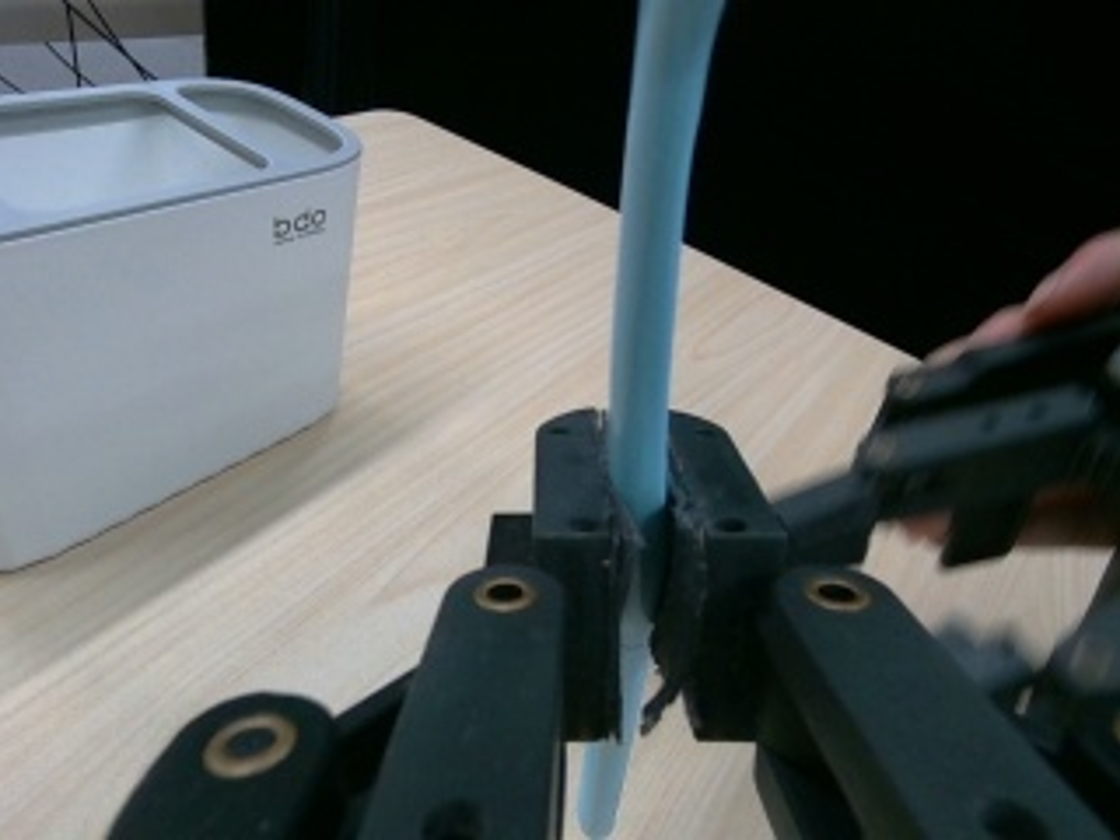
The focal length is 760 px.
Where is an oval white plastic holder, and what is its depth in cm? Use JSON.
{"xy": [89, 236], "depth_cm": 18.3}
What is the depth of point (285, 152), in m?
0.266
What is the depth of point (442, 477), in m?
0.301
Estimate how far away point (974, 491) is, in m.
0.166
